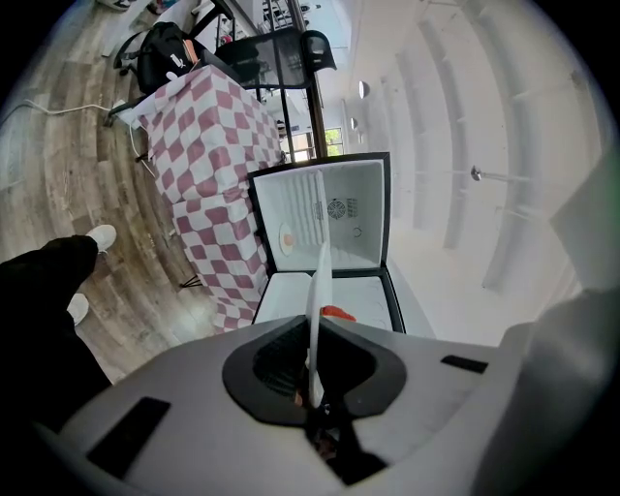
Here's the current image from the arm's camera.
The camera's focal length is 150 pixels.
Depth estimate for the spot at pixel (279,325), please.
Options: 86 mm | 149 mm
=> 86 mm
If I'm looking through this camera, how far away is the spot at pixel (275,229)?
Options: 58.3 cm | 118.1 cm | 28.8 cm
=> 58.3 cm
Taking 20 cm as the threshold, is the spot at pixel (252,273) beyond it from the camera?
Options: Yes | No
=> Yes
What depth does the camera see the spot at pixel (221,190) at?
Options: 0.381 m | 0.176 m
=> 0.381 m
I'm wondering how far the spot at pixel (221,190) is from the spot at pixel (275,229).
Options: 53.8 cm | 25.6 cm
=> 25.6 cm
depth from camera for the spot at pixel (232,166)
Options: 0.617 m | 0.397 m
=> 0.397 m
